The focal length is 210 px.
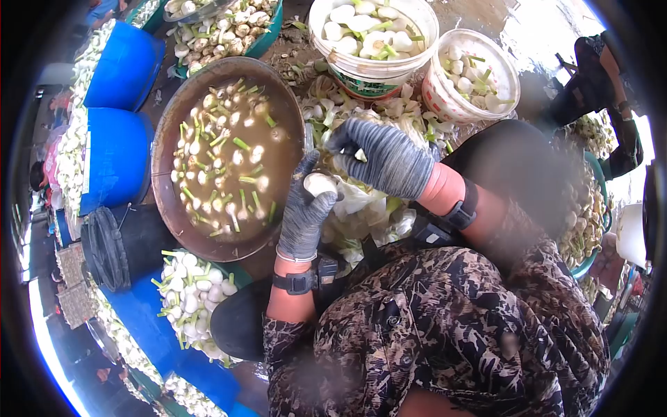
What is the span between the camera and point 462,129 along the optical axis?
1.934ft

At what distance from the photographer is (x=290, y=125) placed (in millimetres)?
570

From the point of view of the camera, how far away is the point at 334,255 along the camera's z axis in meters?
0.684

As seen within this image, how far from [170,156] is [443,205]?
2.908 ft

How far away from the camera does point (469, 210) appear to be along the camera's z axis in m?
0.227

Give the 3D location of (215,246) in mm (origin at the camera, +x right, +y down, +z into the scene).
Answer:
(-399, 113, 632)

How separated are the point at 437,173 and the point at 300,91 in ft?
1.943

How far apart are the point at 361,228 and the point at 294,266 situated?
0.271m

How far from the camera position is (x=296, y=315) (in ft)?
1.008

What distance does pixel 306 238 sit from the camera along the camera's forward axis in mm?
288

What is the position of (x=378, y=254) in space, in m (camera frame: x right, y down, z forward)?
(0.076, 0.074, 0.368)

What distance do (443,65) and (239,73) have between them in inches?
24.48

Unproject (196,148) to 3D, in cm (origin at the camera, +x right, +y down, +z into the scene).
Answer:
(-48.2, -22.2, 60.4)

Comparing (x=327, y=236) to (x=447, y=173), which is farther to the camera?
(x=327, y=236)

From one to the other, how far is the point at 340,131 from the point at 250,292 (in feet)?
1.182

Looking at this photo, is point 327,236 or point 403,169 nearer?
point 403,169

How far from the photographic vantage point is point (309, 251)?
307mm

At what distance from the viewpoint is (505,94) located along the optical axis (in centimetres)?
39.1

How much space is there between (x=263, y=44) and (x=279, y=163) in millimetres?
458

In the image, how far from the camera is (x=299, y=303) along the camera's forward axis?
31.5 cm
